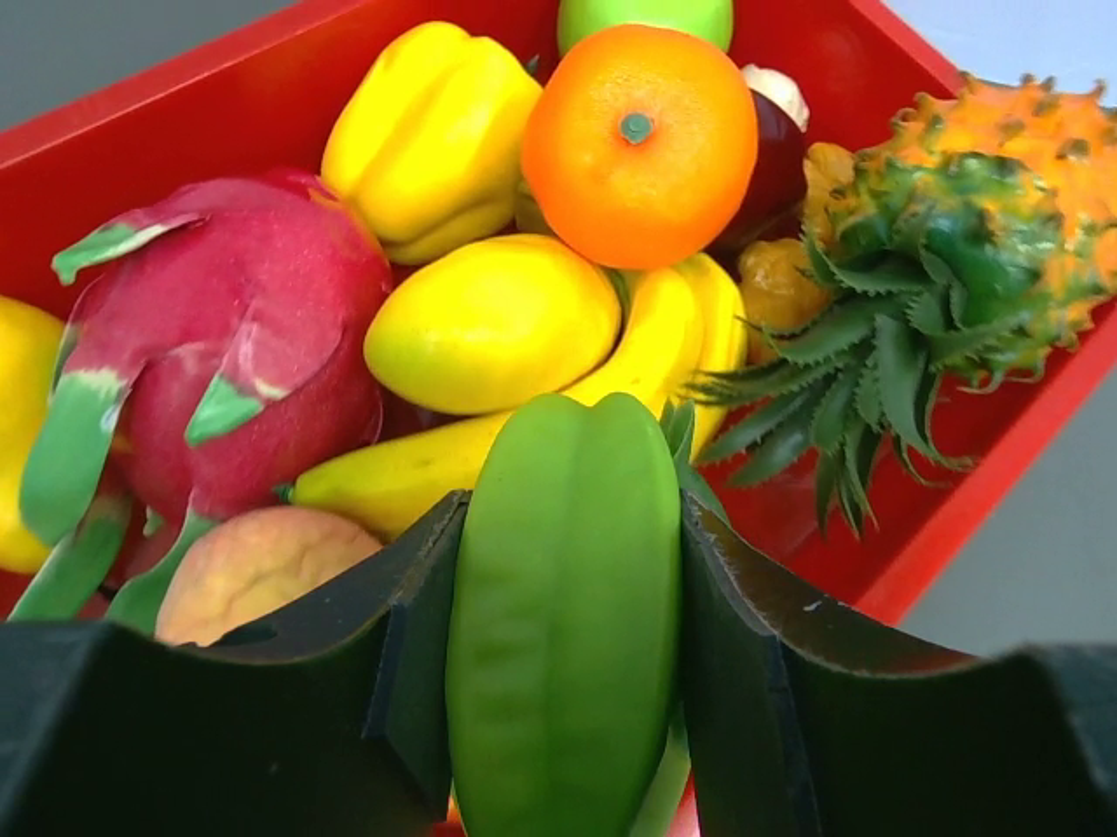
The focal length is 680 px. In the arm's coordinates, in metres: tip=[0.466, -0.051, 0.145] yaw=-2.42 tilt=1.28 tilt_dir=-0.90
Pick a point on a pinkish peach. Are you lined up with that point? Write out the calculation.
Pinkish peach: pixel (253, 565)
Going straight down, the gripper lands at: (571, 507)
Gap right in the picture ~ -0.073 m
Gap up in the picture ~ -0.009 m
Picture right, in the arm's axes = (cos(yaw), sin(yaw)) = (cos(-2.42), sin(-2.42)) = (-0.751, -0.661)
Picture up, in the arm's axes = (-sin(yaw), cos(yaw)) = (0.661, -0.751)
Move = gap right * picture right + gap up * picture up = -0.073 * (-0.751, -0.661) + (-0.009) * (0.661, -0.751) = (0.049, 0.055) m
New position = tip + move = (0.466, -0.051) + (0.049, 0.055) = (0.515, 0.004) m
Distance to move = sqrt(0.049**2 + 0.055**2) = 0.074 m
Lined up (within 0.02 m)? 0.074 >= 0.02, so no
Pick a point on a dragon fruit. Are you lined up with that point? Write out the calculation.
Dragon fruit: pixel (229, 349)
Going straight down, the gripper lands at: (571, 507)
Gap right in the picture ~ -0.089 m
Gap up in the picture ~ 0.047 m
Picture right, in the arm's axes = (cos(yaw), sin(yaw)) = (cos(-2.42), sin(-2.42)) = (-0.751, -0.661)
Picture up, in the arm's axes = (-sin(yaw), cos(yaw)) = (0.661, -0.751)
Move = gap right * picture right + gap up * picture up = -0.089 * (-0.751, -0.661) + 0.047 * (0.661, -0.751) = (0.098, 0.024) m
New position = tip + move = (0.466, -0.051) + (0.098, 0.024) = (0.564, -0.027) m
Distance to move = sqrt(0.098**2 + 0.024**2) = 0.101 m
Lined up (within 0.02 m)? 0.101 >= 0.02, so no
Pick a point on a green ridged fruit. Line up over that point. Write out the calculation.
Green ridged fruit: pixel (568, 611)
Going straight down, the gripper lands at: (571, 507)
Gap right in the picture ~ -0.006 m
Gap up in the picture ~ -0.027 m
Picture right, in the arm's axes = (cos(yaw), sin(yaw)) = (cos(-2.42), sin(-2.42)) = (-0.751, -0.661)
Picture up, in the arm's axes = (-sin(yaw), cos(yaw)) = (0.661, -0.751)
Move = gap right * picture right + gap up * picture up = -0.006 * (-0.751, -0.661) + (-0.027) * (0.661, -0.751) = (-0.013, 0.024) m
New position = tip + move = (0.466, -0.051) + (-0.013, 0.024) = (0.453, -0.027) m
Distance to move = sqrt((-0.013)**2 + 0.024**2) = 0.027 m
Lined up to begin with (within 0.02 m)? 0.027 >= 0.02, so no
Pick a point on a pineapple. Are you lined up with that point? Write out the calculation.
Pineapple: pixel (943, 229)
Going straight down, the gripper lands at: (571, 507)
Gap right in the picture ~ 0.119 m
Gap up in the picture ~ 0.098 m
Picture right, in the arm's axes = (cos(yaw), sin(yaw)) = (cos(-2.42), sin(-2.42)) = (-0.751, -0.661)
Picture up, in the arm's axes = (-sin(yaw), cos(yaw)) = (0.661, -0.751)
Move = gap right * picture right + gap up * picture up = 0.119 * (-0.751, -0.661) + 0.098 * (0.661, -0.751) = (-0.025, -0.152) m
New position = tip + move = (0.466, -0.051) + (-0.025, -0.152) = (0.441, -0.203) m
Distance to move = sqrt((-0.025)**2 + (-0.152)**2) = 0.154 m
Lined up (within 0.02 m)? 0.154 >= 0.02, so no
